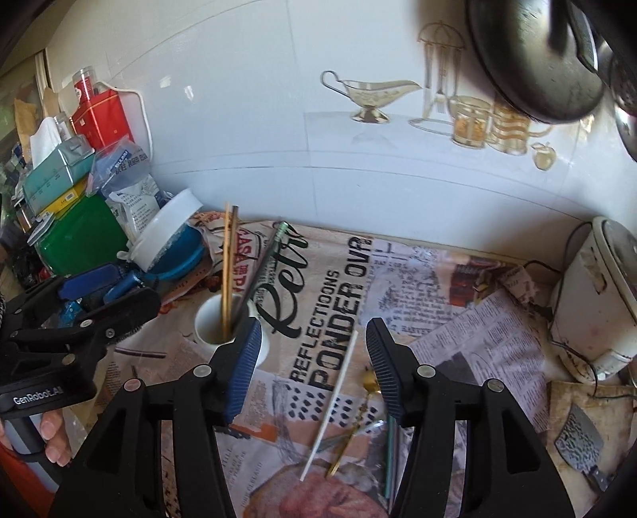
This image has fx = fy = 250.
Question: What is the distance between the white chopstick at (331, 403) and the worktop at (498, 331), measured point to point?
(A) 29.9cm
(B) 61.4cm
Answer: A

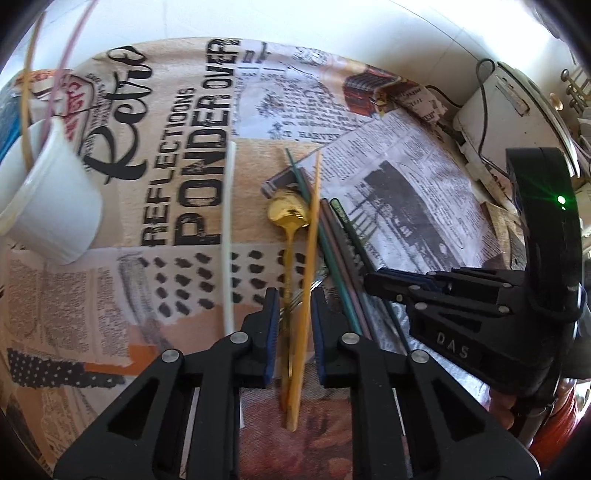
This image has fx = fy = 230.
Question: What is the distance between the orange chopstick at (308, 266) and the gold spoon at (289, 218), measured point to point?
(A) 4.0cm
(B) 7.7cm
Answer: A

